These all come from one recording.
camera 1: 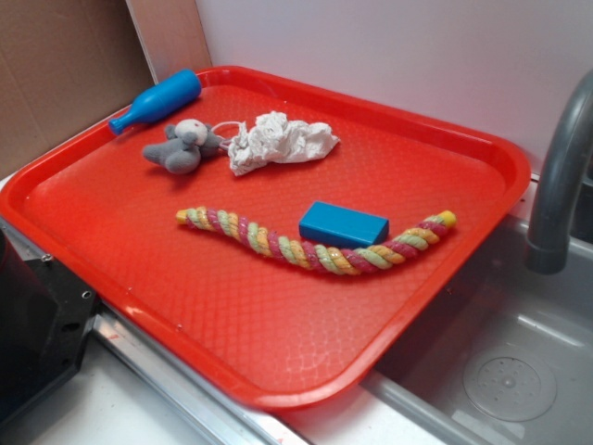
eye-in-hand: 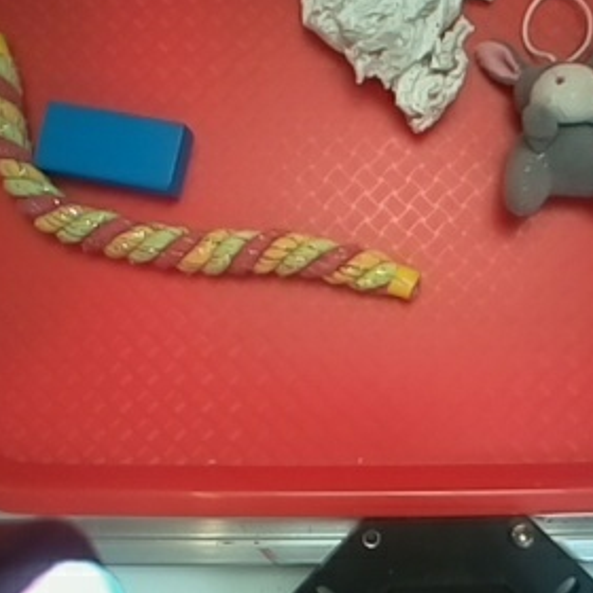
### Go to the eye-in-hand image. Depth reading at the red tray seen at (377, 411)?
The camera is separated from the red tray seen at (377, 411) by 28.4 cm.

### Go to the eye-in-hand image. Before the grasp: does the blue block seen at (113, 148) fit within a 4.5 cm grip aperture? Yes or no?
Yes

